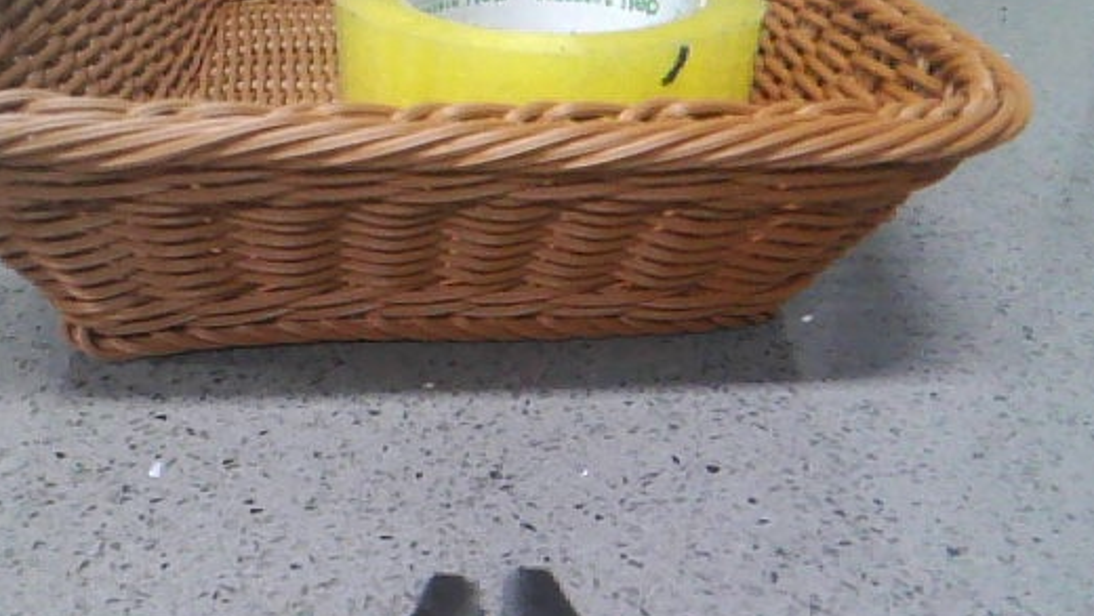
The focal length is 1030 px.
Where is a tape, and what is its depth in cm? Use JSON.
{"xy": [615, 38], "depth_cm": 23.2}
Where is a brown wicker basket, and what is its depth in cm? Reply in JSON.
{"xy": [114, 106], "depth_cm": 18.7}
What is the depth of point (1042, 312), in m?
0.269
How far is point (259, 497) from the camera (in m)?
0.203
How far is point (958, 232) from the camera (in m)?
0.307
